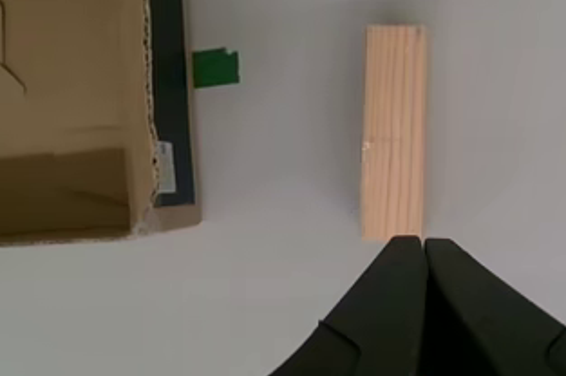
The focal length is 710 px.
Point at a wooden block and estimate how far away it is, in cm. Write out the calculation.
Location: (396, 49)
Edges: (364, 132), (424, 133)
Apparent size = √((424 − 364)² + (133 − 132)²) = 60 px
Physical size ≈ 3.4 cm
Depth = focal length × physical size / apparent size = 710 × 3.4 / 60 = 40.2 cm
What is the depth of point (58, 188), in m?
0.490
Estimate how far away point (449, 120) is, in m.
0.459
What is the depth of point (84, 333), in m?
0.484
